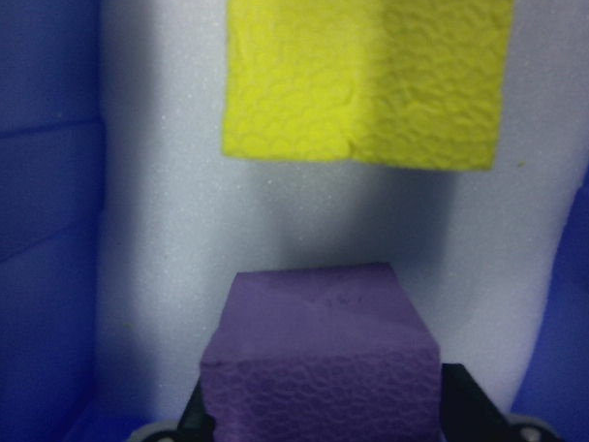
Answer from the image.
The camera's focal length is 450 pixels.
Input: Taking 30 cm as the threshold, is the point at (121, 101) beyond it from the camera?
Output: no
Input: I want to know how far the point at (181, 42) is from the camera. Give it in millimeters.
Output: 149 mm, roughly.
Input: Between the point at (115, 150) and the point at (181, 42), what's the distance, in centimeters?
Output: Around 4.5 cm, point to point.
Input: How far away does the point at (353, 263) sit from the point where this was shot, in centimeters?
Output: It's roughly 17.1 cm from the lens.
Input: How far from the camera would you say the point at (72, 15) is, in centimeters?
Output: The point at (72, 15) sits about 13.7 cm away.
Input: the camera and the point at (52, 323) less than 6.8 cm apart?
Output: no
